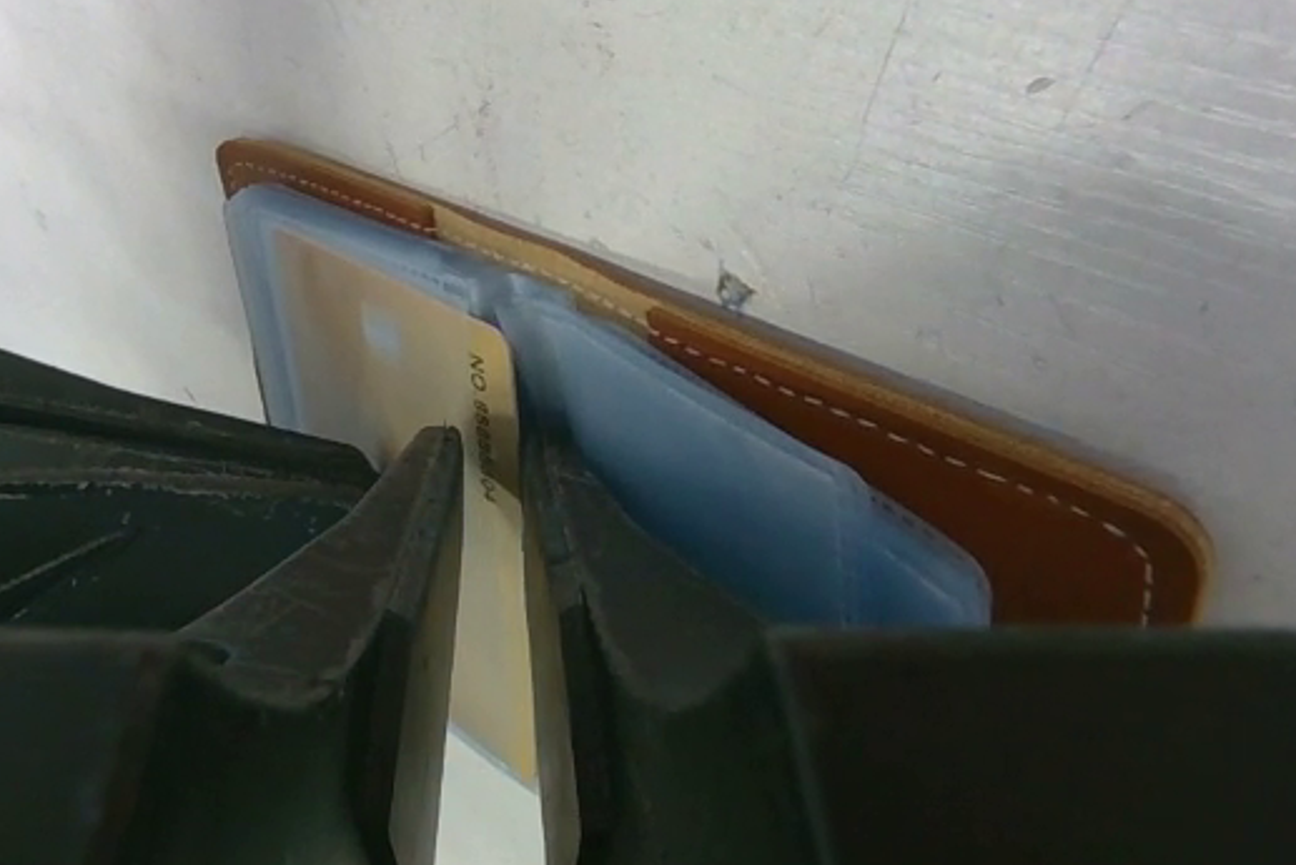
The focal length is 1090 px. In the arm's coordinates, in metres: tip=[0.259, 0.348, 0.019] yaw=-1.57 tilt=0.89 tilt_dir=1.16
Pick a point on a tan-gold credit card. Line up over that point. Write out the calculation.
Tan-gold credit card: pixel (407, 369)
Spot straight below the gripper: (497, 449)
Error right in the picture ≈ -0.019 m
Error up in the picture ≈ 0.003 m
Picture right, in the arm's axes = (cos(yaw), sin(yaw)) = (cos(-1.57), sin(-1.57)) = (0.001, -1.000)
Picture up, in the arm's axes = (-sin(yaw), cos(yaw)) = (1.000, 0.001)
Move = error right × picture right + error up × picture up = -0.019 × (0.001, -1.000) + 0.003 × (1.000, 0.001) = (0.003, 0.019) m
Goal = tip + move = (0.259, 0.348) + (0.003, 0.019) = (0.262, 0.367) m
Length of the move = √(0.003² + 0.019²) = 0.019 m
Lined up before the move (within 0.02 m)? 0.019 < 0.02, so yes
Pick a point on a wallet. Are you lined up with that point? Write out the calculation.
Wallet: pixel (1086, 547)
Spot straight below the gripper: (497, 449)
Error right in the picture ≈ 0.072 m
Error up in the picture ≈ 0.028 m (measured parallel to the ground, though from here the point appears below the landing spot)
Picture right, in the arm's axes = (cos(yaw), sin(yaw)) = (cos(-1.57), sin(-1.57)) = (0.001, -1.000)
Picture up, in the arm's axes = (-sin(yaw), cos(yaw)) = (1.000, 0.001)
Move = error right × picture right + error up × picture up = 0.072 × (0.001, -1.000) + 0.028 × (1.000, 0.001) = (0.028, -0.072) m
Goal = tip + move = (0.259, 0.348) + (0.028, -0.072) = (0.287, 0.276) m
Length of the move = √(0.028² + (-0.072)²) = 0.077 m
Lined up (within 0.02 m)? 0.077 ≥ 0.02, so no
